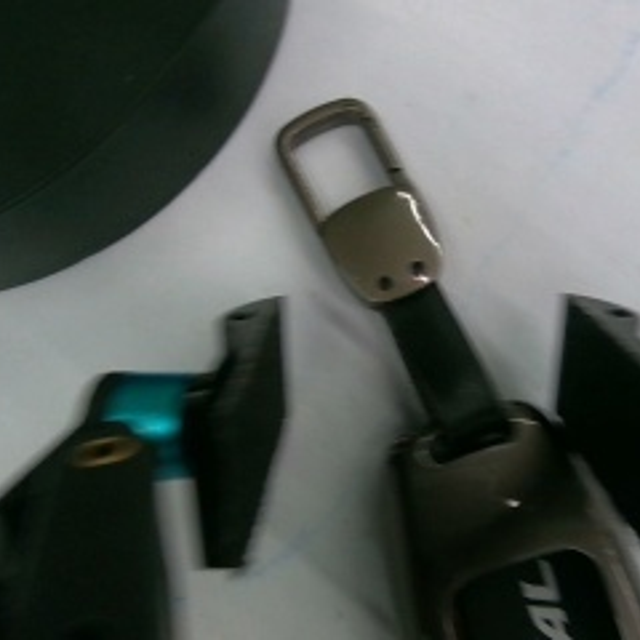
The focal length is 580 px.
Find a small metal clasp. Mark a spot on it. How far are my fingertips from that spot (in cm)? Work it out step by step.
Where the fingertips would meet: pixel (407, 353), depth ≈ 11.2 cm
Small metal clasp: pixel (377, 233), depth ≈ 10.9 cm
Ahead = object depth − fingertip depth = 10.9 − 11.2 = -0.3 cm
Right of the fingertips ≈ -0.6 cm
Down from the fingertips ≈ -2.3 cm
Straight-line distance = √(ahead² + right² + down²) = √((-0.3)² + (-0.6)² + (-2.3)²) = 2.4 cm
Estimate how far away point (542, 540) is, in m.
0.092
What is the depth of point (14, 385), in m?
0.113
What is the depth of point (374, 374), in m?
0.114
